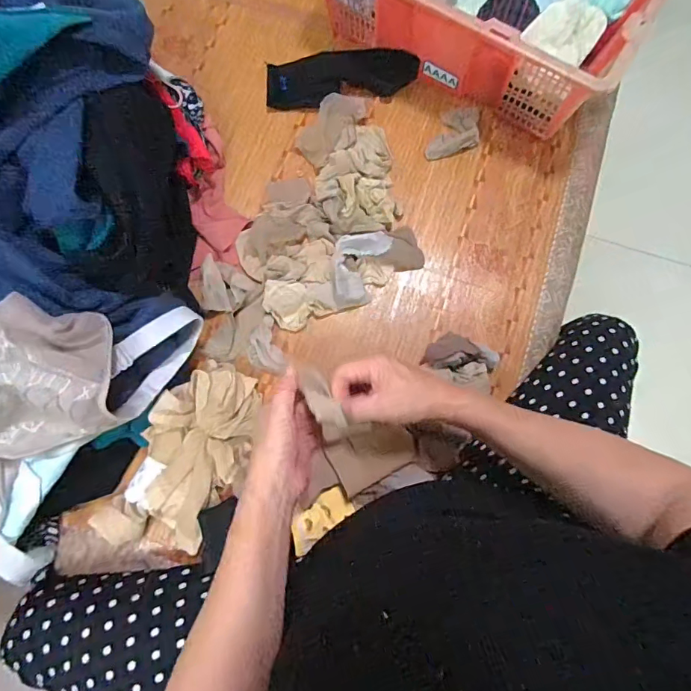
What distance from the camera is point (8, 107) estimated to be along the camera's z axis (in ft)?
1.44

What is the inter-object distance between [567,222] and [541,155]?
4.62 inches

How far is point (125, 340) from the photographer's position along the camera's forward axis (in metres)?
0.49

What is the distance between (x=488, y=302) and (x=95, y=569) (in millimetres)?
614

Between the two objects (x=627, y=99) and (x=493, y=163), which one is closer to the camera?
(x=493, y=163)

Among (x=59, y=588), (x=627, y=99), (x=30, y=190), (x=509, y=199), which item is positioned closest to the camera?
(x=30, y=190)

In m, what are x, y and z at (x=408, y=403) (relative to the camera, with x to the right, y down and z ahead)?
(0.061, 0.054, 0.433)

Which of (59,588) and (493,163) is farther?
(493,163)

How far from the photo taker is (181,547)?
22.42 inches

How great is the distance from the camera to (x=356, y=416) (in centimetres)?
45.0

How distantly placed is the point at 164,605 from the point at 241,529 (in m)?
0.19

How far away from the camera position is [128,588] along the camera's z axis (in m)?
0.53

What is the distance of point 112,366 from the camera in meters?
0.48

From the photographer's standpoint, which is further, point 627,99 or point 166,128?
point 627,99

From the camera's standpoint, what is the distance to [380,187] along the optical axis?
0.64 metres

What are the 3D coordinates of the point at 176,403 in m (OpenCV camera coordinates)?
(-0.204, 0.067, 0.555)

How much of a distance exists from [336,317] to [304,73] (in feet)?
1.34

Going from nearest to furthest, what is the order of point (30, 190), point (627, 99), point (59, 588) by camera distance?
point (30, 190) < point (59, 588) < point (627, 99)

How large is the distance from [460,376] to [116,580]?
1.543 feet

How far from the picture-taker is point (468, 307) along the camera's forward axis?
0.63 m

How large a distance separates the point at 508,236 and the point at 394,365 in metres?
0.33

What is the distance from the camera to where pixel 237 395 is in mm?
580

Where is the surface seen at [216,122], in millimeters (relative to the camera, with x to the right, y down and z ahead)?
(-201, -349, 666)
